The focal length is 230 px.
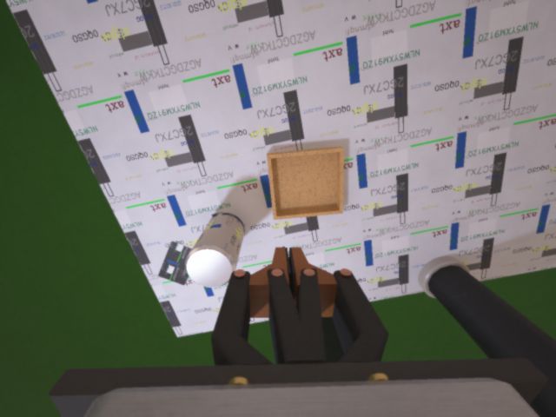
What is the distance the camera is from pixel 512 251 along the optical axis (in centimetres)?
44.3

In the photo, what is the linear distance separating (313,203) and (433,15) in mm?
307

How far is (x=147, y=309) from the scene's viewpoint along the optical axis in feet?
5.346

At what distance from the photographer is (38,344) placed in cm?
171.9

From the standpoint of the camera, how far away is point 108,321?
1.659 metres

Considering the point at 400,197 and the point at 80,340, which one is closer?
the point at 400,197

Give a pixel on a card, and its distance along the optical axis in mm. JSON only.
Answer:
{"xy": [175, 263], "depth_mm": 431}

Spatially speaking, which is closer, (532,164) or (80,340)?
(532,164)

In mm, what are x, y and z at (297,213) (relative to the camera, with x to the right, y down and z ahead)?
(34, 8, 387)

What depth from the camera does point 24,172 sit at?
1265mm

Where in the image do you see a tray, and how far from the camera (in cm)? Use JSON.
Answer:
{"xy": [307, 182], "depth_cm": 38.0}

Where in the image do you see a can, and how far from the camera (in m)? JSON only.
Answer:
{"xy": [216, 251], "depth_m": 0.286}

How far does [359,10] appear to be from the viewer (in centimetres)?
30.2

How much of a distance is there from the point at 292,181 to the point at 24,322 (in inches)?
95.16

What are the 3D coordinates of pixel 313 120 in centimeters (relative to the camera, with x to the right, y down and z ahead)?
(5.4, -13.6, 34.9)

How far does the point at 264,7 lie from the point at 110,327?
7.152ft

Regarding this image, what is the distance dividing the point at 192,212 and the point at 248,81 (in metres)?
0.230

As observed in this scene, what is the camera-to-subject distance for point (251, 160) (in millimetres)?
368

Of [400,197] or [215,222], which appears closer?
[215,222]

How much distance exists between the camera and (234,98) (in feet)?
1.099
